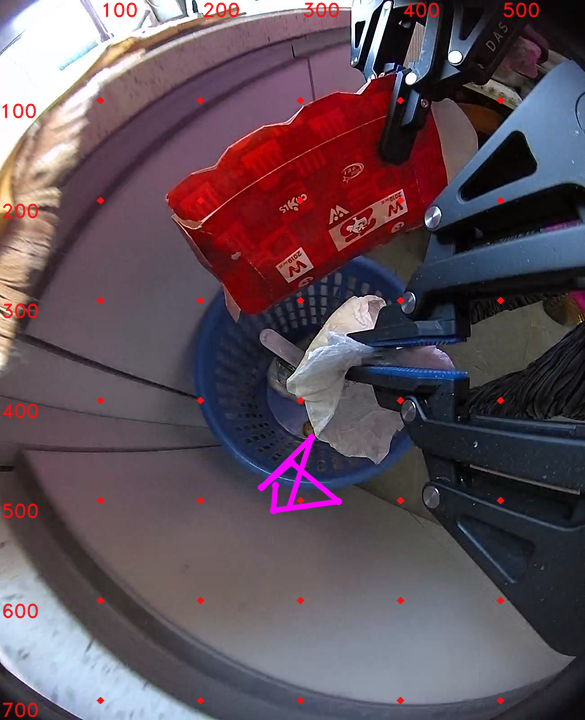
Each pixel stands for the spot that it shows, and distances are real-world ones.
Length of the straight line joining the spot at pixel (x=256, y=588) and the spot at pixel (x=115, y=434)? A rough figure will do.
17cm
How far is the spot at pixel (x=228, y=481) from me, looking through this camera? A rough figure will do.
26cm
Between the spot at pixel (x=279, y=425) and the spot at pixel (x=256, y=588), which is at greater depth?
the spot at pixel (x=279, y=425)
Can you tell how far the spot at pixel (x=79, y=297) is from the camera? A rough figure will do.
14cm
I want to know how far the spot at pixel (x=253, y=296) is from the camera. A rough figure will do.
15cm
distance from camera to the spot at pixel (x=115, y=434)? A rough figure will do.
20cm
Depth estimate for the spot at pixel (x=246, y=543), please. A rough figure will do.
16cm
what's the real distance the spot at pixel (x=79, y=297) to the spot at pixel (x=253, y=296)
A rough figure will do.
12cm
